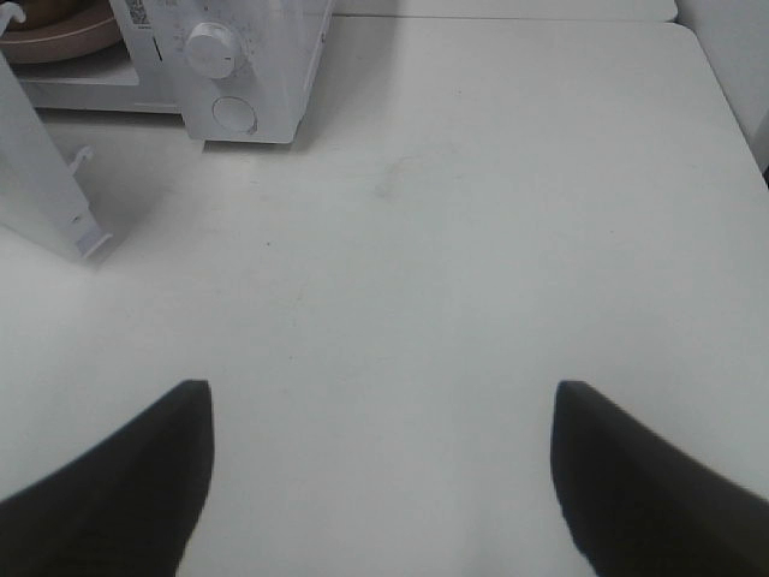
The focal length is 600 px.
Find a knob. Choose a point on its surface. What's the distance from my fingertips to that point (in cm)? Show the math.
Where the fingertips would meet: at (385, 421), depth: about 12.0 cm
Knob: at (212, 47), depth: about 43.2 cm
Forward = object depth - fingertip depth = 43.2 - 12.0 = 31.2 cm
Right of the fingertips: about -12.3 cm
Down from the fingertips: about -18.7 cm
Total distance = sqrt(forward^2 + right^2 + down^2) = sqrt(31.2^2 + (-12.3)^2 + (-18.7)^2) = 38.4 cm
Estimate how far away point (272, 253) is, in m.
0.458
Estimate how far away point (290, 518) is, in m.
0.336
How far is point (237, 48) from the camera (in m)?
0.441
